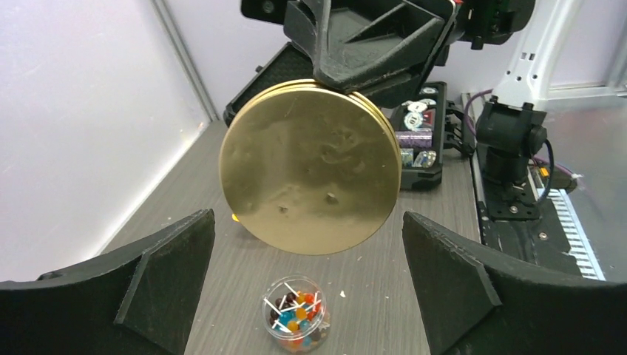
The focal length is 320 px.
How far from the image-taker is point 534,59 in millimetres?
424

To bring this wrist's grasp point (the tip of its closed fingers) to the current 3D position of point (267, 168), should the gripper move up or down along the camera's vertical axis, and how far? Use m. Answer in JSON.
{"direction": "up", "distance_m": 0.023}

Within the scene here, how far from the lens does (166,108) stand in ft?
2.789

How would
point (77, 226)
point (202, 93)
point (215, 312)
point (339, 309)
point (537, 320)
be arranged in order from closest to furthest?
1. point (537, 320)
2. point (339, 309)
3. point (215, 312)
4. point (77, 226)
5. point (202, 93)

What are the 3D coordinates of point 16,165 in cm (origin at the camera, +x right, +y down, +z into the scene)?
(-50.5, -2.4, 53.8)

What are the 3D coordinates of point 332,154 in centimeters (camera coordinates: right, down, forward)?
(0.8, -1.1, 13.5)

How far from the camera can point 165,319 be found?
0.331ft

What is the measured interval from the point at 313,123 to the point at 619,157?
0.658 m

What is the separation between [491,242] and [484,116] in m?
0.189

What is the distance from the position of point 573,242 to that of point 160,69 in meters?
0.935

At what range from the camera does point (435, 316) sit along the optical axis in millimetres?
111

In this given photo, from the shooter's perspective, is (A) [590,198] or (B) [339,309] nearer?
(B) [339,309]

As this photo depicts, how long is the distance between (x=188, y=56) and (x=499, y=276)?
978mm

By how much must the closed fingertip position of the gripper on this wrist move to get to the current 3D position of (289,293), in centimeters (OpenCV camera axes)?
(-3.0, 14.0, 29.0)

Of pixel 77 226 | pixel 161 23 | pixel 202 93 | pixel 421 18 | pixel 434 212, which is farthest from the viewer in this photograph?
pixel 202 93

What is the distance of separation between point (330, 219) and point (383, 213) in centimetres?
2.4

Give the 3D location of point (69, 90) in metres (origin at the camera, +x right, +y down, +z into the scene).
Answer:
(-0.477, -0.174, 0.617)

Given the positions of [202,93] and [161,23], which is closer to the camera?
[161,23]

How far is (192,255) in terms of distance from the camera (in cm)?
12.3

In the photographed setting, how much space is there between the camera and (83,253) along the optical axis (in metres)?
0.644

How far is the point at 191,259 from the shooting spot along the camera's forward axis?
12.2cm

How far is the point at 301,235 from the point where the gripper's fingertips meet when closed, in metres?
0.011

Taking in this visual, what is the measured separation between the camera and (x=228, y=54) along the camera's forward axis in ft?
2.845

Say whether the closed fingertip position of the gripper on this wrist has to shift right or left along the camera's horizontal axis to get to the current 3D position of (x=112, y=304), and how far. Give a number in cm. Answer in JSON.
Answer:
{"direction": "left", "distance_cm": 4.5}

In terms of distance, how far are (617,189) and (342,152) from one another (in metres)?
0.579

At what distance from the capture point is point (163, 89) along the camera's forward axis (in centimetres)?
83.9

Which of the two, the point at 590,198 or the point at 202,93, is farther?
the point at 202,93
